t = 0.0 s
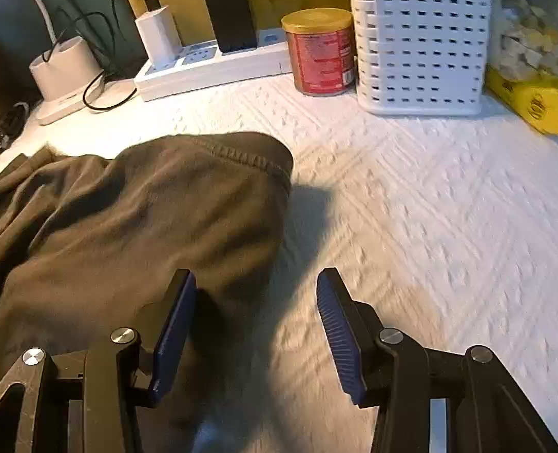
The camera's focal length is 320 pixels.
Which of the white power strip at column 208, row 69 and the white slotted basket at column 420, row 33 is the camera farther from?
The white power strip.
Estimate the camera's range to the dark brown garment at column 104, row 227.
14.7 cm.
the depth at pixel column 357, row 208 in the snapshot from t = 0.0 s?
16.2 cm.
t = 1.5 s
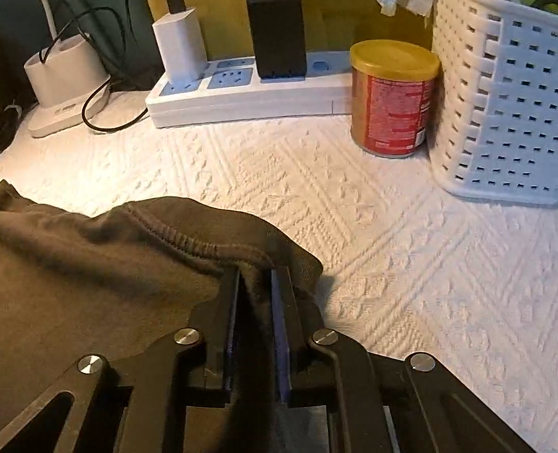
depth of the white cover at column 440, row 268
13.8 cm.
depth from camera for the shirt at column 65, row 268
13.7 cm.
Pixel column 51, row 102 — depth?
26.8 cm.
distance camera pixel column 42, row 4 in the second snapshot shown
20.1 cm.
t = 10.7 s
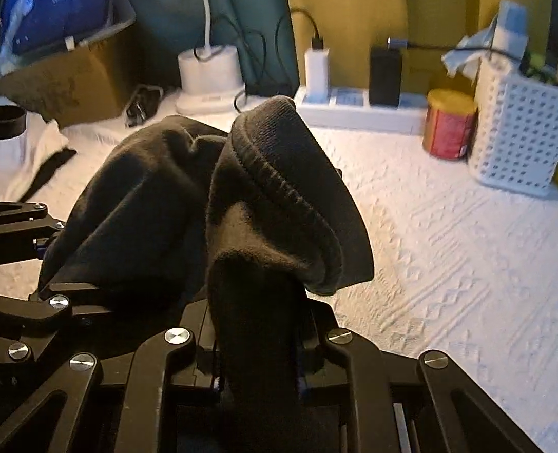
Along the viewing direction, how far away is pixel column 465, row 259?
20.7 cm.
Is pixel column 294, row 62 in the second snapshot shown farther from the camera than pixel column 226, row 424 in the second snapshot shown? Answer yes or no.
Yes.
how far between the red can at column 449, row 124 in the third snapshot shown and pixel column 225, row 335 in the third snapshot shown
29.4 cm.
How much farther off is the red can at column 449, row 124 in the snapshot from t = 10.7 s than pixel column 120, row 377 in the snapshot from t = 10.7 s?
20.8 cm.
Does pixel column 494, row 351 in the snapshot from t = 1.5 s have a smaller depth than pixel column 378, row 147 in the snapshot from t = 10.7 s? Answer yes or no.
Yes.
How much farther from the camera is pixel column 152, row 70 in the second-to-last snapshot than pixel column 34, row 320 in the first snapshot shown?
16.5 cm.
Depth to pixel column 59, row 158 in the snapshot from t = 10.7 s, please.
34.1 cm.
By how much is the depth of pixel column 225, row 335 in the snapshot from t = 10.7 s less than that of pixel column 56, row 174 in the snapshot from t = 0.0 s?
9.4 cm.
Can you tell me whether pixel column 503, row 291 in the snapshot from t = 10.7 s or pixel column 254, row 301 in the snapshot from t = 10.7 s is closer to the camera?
Pixel column 254, row 301 in the snapshot from t = 10.7 s.
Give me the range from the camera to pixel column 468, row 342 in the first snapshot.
10.9 cm.
